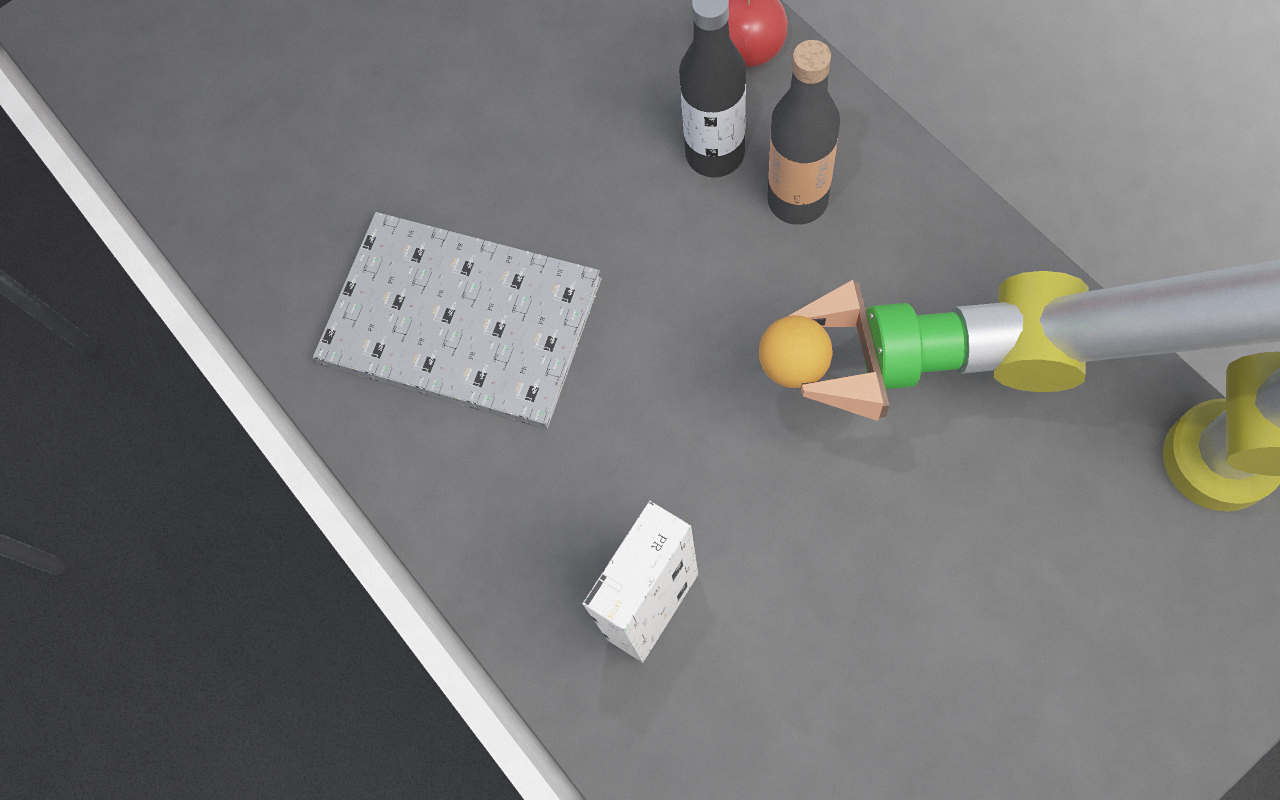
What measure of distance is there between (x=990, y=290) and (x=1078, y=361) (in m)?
0.191

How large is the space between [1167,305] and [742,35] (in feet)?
1.680

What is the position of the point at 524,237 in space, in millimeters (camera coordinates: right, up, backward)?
(-115, 161, -1183)

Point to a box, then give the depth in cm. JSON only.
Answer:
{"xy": [644, 581], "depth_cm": 87.1}

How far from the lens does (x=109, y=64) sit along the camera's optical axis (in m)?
1.293

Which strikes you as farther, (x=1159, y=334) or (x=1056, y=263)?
(x=1056, y=263)

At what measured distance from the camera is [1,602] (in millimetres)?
1906

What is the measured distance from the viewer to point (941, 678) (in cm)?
101.1

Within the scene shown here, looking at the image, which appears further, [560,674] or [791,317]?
[560,674]

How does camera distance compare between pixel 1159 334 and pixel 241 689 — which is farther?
pixel 241 689

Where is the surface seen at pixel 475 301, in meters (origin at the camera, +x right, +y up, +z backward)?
(-0.158, 0.095, -1.144)

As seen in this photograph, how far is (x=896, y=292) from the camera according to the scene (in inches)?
44.62

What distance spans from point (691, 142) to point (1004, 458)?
41.6cm

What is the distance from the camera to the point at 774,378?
38.02 inches

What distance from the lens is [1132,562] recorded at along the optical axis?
3.385 feet

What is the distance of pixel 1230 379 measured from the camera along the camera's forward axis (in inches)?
37.35

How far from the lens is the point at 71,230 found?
2.130 meters

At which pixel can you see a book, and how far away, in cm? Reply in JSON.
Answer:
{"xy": [459, 319], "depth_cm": 113.9}

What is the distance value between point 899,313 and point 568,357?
31.9 cm
